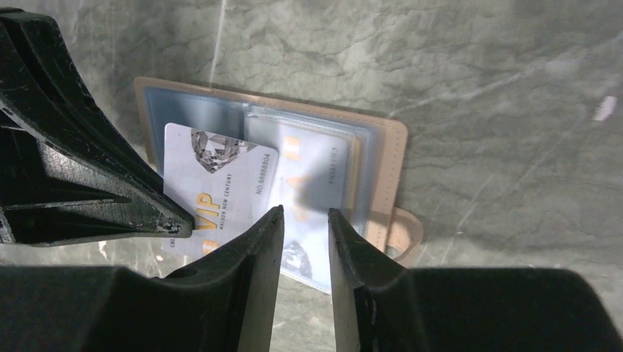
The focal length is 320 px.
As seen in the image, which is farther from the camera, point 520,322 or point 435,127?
point 435,127

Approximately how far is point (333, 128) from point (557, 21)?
8.6cm

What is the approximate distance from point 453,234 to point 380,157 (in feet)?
0.158

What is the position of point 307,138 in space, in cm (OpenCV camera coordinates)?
(-0.5, -1.7, 14.8)

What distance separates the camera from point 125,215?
0.538 feet

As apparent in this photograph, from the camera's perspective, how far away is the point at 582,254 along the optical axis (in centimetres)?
12.3

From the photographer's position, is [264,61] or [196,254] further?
[196,254]

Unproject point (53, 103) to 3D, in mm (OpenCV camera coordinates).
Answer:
(-117, -31, 139)

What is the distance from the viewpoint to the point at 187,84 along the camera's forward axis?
17.6cm

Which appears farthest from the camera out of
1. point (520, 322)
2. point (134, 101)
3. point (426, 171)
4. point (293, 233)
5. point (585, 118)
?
point (134, 101)

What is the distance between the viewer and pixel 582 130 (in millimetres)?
108

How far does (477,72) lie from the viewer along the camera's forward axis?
0.376 feet

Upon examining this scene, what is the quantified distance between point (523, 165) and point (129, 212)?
0.182 meters

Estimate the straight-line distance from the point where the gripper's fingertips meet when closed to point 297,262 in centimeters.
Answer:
4.3

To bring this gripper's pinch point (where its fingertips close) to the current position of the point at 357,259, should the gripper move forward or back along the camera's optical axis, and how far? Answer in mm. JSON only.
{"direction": "back", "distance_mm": 65}

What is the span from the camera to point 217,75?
165 mm

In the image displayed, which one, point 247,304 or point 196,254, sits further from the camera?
point 196,254

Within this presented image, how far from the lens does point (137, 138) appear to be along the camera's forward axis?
214 millimetres

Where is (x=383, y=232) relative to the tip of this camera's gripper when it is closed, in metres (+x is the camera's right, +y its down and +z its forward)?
(0.038, 0.009, 0.003)

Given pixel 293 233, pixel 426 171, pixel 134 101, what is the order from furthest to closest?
pixel 134 101
pixel 293 233
pixel 426 171

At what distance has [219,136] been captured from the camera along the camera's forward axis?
0.164 meters

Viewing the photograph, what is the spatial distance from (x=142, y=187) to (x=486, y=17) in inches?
6.49

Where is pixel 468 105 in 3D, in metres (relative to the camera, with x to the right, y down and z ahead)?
(0.057, -0.026, 0.120)

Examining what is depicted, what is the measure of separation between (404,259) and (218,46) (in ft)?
0.464

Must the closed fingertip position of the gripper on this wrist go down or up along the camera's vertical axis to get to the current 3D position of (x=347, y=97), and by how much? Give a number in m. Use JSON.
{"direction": "up", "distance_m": 0.052}

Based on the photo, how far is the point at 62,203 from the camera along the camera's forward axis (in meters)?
0.150

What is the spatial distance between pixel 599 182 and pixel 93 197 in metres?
0.213
